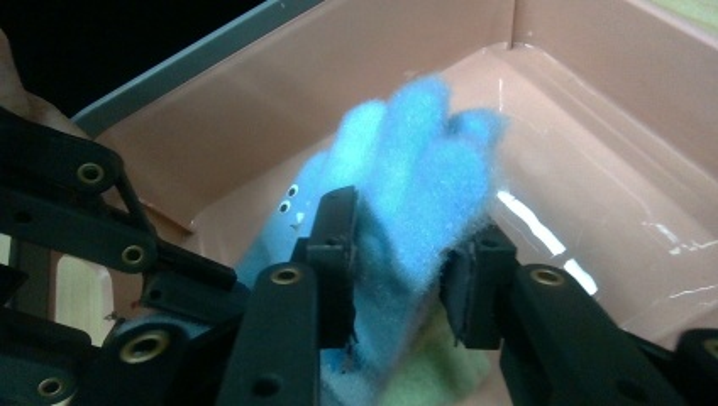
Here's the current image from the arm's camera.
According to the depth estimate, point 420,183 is 0.093 meters from the camera.
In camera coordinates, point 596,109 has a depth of 0.190 meters.
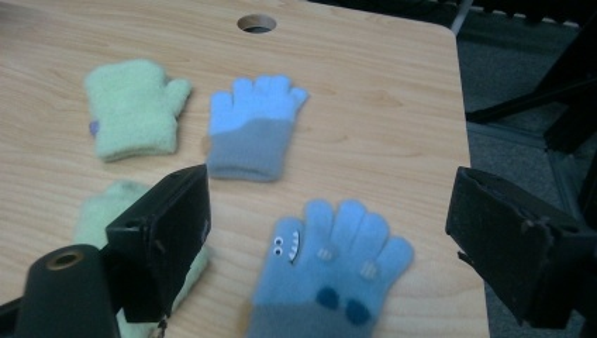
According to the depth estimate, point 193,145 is 0.257 meters from the camera.
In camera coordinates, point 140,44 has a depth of 0.346 meters.
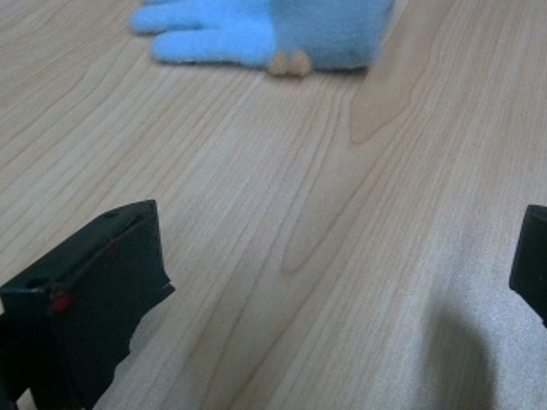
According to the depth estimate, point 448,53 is 0.167 meters from the camera.
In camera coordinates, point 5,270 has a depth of 0.126 meters.
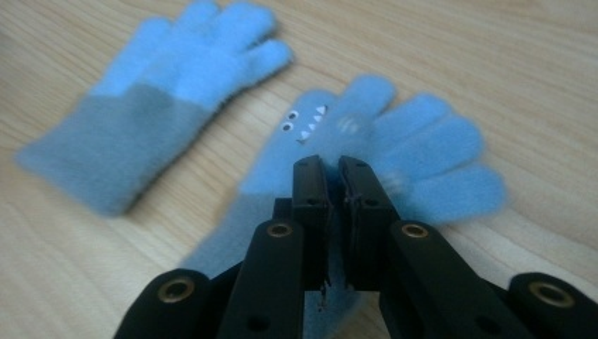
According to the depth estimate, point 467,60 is 0.150 meters from the camera.
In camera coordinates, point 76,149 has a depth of 0.119 meters.
